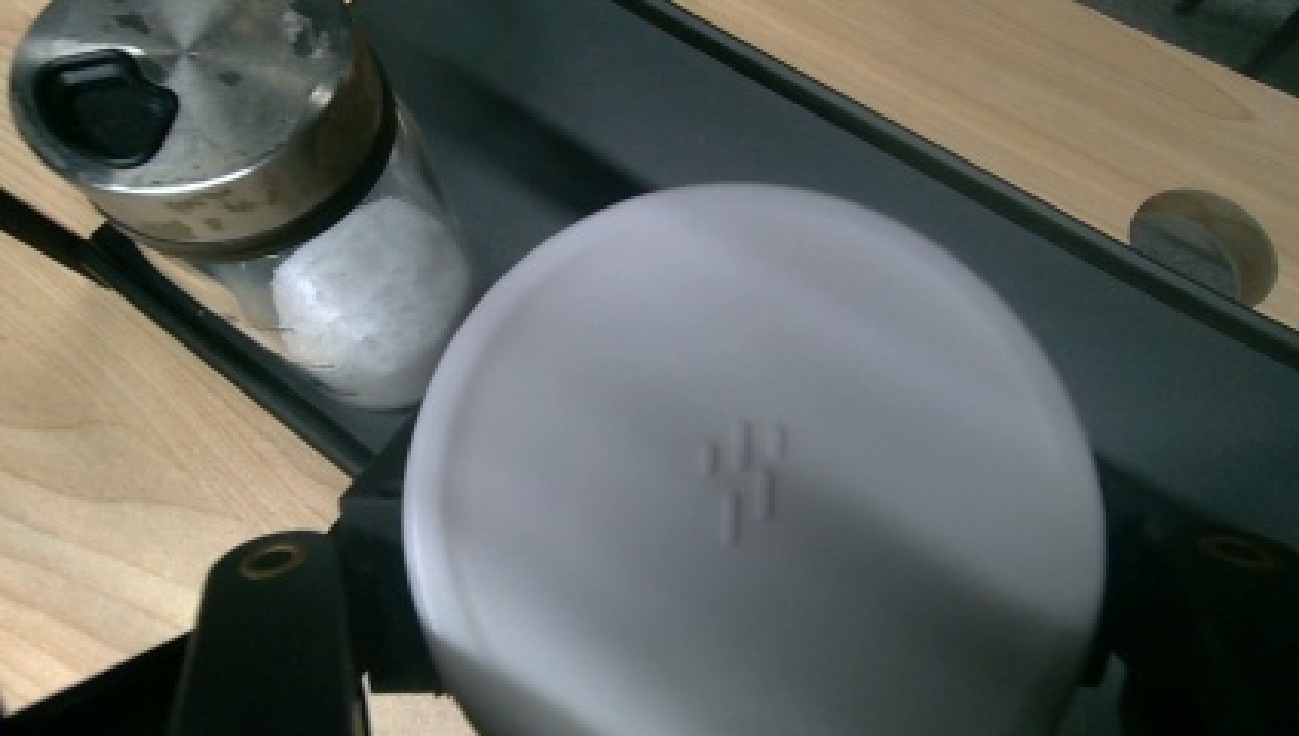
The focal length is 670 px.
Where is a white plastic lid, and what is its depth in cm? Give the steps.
Position in the image: (755, 529)
Edge pixels: (412, 460), (1089, 460)
Size in the image = 1089 - 412 = 677 px
Real size: about 7.3 cm
Distance = focal length * real size / size in the image = 670 * 7.3 / 677 = 7.2 cm
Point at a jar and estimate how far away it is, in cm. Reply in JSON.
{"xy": [212, 115], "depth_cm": 10.6}
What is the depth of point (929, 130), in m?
0.249
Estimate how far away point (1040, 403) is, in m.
0.074
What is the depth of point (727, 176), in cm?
23.8
